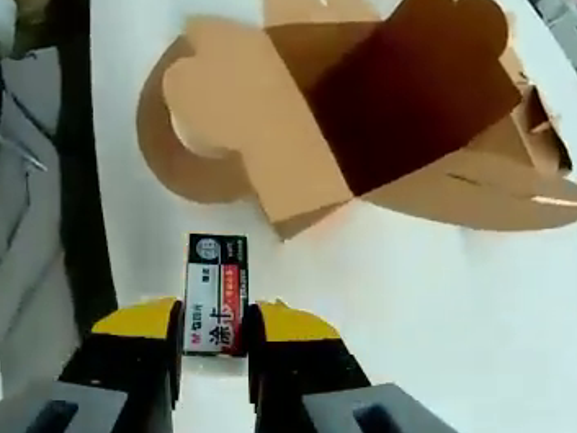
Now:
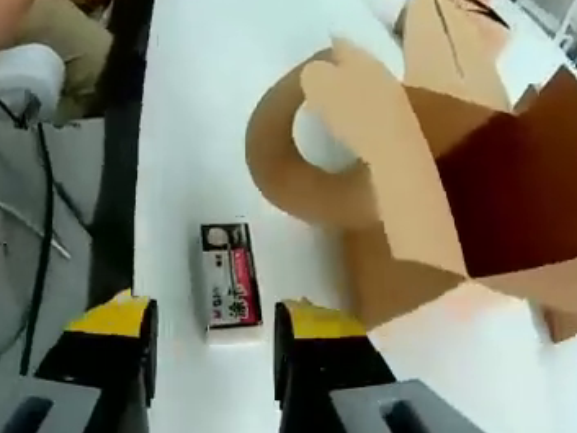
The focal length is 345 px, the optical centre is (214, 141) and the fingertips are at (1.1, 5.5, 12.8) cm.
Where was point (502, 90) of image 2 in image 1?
[369, 7]
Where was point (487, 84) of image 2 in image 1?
[352, 4]
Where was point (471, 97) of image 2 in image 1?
[338, 18]
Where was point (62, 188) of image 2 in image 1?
[28, 111]
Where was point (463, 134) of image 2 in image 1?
[337, 55]
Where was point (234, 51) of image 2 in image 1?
out of view
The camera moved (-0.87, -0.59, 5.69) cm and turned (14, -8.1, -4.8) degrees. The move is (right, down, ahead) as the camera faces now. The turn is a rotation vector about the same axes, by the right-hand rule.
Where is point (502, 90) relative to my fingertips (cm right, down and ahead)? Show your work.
Same point in image 1: (369, 7)
Lens distortion: too large to triangulate
Depth by eye ≈ 15.1 cm
Right of the camera ≈ 17.2 cm
Down from the camera ≈ -3.0 cm
From the fingertips = (right, down, depth) − fingertips = (17.2, -3.0, 15.1) − (1.1, 5.5, 12.8) = (16.1, -8.5, 2.3) cm
Would the fingertips close on that exact spot? no
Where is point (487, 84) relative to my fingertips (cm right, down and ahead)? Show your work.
Same point in image 1: (352, 4)
Lens distortion: too large to triangulate
Depth by eye ≈ 15.0 cm
Right of the camera ≈ 15.6 cm
Down from the camera ≈ -3.3 cm
From the fingertips = (right, down, depth) − fingertips = (15.6, -3.3, 15.0) − (1.1, 5.5, 12.8) = (14.5, -8.8, 2.2) cm
Would the fingertips close on that exact spot? no
